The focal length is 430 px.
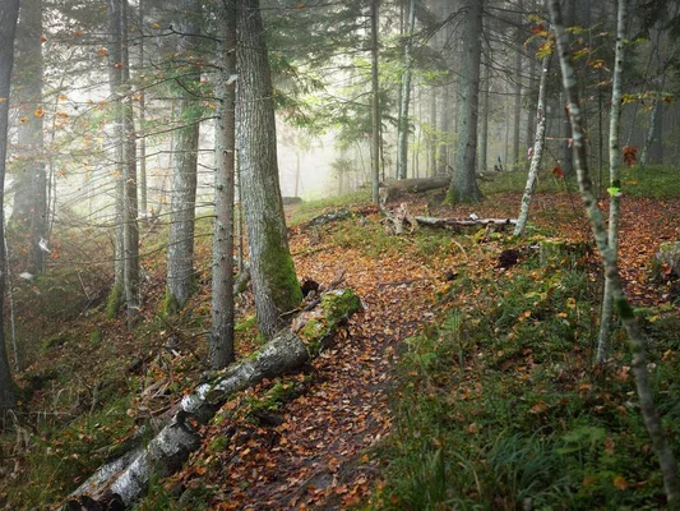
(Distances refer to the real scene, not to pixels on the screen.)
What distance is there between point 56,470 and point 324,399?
3.74 m

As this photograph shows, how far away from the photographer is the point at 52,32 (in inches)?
524

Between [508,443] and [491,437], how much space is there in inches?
10.8

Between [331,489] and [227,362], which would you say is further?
[227,362]

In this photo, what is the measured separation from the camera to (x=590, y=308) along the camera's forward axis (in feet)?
16.4

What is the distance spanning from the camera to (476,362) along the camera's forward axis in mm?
4954

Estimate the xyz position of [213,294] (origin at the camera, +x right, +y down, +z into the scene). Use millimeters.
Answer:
(-1936, 595, 6547)

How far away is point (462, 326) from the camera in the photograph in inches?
227

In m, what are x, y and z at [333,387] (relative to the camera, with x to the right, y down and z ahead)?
(-0.09, 1.74, 5.68)

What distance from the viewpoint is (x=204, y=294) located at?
34.3 feet

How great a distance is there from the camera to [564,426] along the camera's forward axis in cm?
343

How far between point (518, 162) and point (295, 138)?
678 inches

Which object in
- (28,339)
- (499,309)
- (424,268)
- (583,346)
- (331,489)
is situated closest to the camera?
(331,489)

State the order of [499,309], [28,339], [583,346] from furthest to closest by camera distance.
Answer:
[28,339] → [499,309] → [583,346]

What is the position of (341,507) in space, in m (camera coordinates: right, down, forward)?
(0.01, 2.07, 3.54)

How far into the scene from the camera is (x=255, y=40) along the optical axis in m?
6.52

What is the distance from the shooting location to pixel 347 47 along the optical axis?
14.1 meters

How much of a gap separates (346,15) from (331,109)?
3.09 m

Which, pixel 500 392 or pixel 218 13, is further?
pixel 218 13

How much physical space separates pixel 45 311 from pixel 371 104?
42.4 ft

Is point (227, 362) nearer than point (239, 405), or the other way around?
point (239, 405)

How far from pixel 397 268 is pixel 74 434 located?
6498 millimetres

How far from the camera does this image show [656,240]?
28.3 ft
